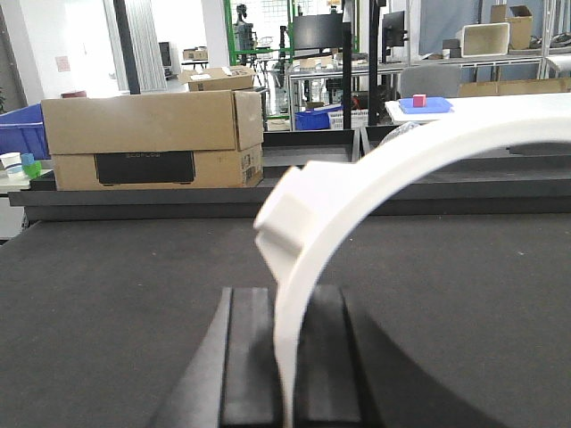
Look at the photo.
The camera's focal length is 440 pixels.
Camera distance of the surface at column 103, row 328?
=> 68 cm
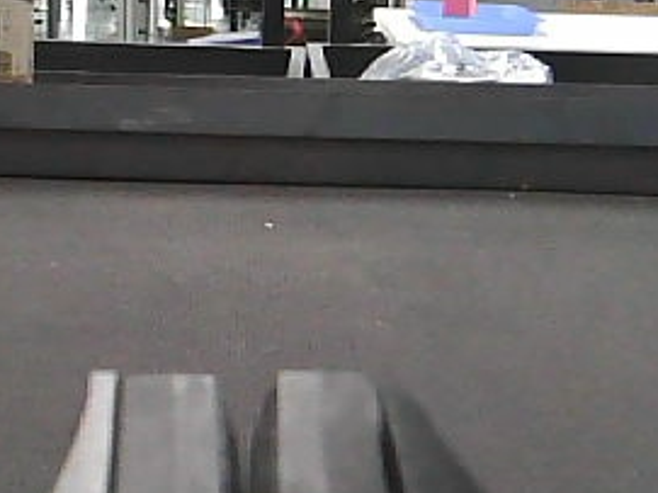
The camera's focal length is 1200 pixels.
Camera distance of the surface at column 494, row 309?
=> 71 cm
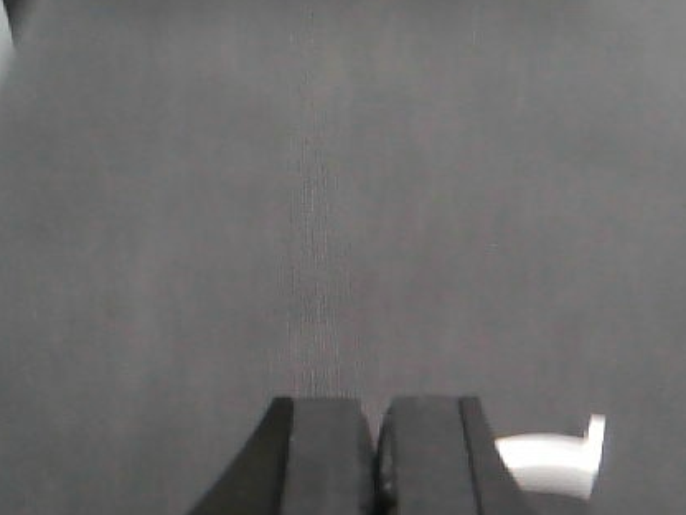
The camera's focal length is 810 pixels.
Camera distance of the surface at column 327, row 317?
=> 50 cm
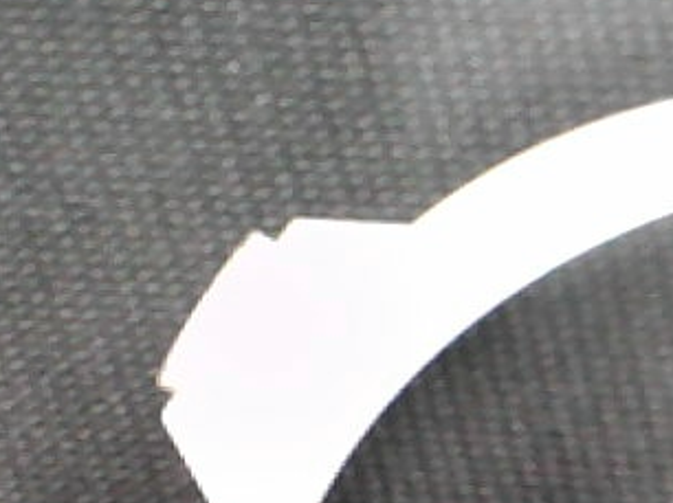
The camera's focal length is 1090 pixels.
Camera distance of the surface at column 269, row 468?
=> 10 cm
